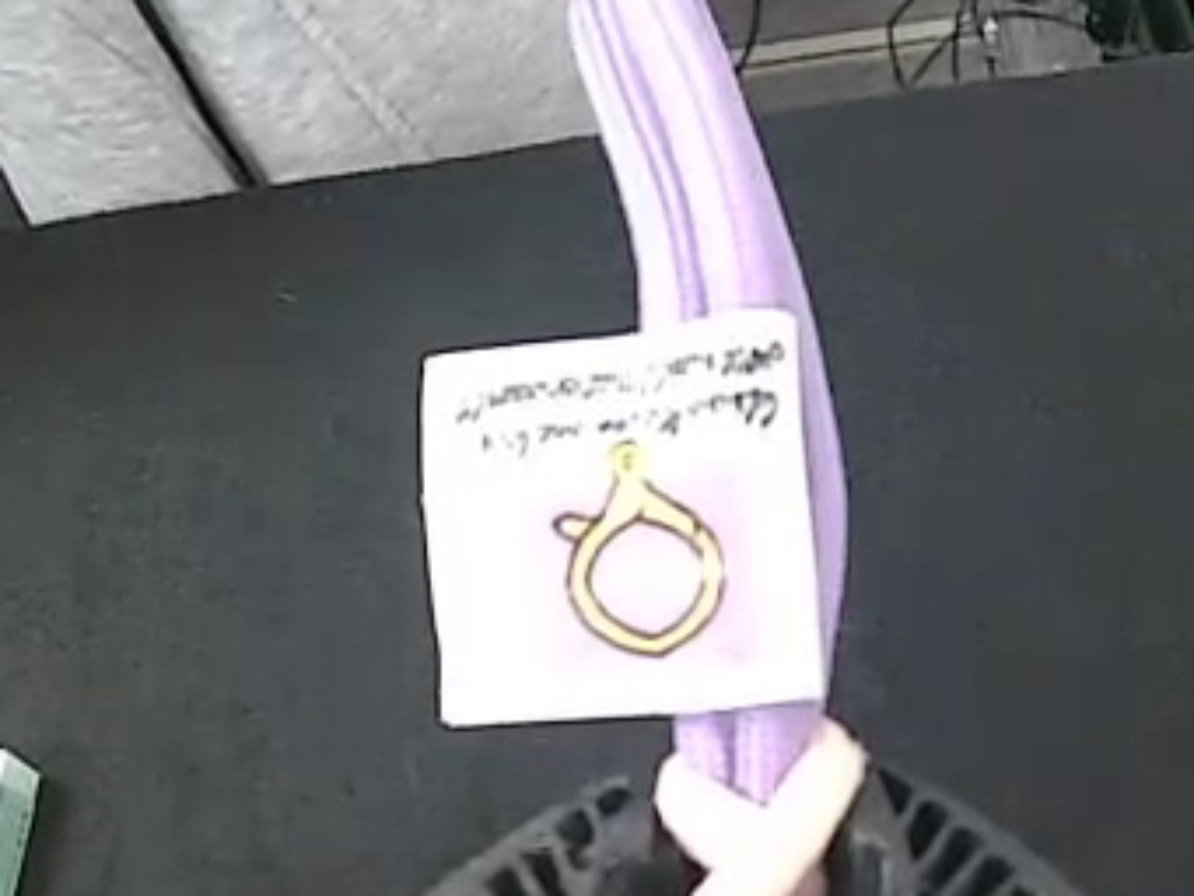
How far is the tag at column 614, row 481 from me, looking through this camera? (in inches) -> ~5.0 inches
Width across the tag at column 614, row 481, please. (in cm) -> ~3.2 centimetres
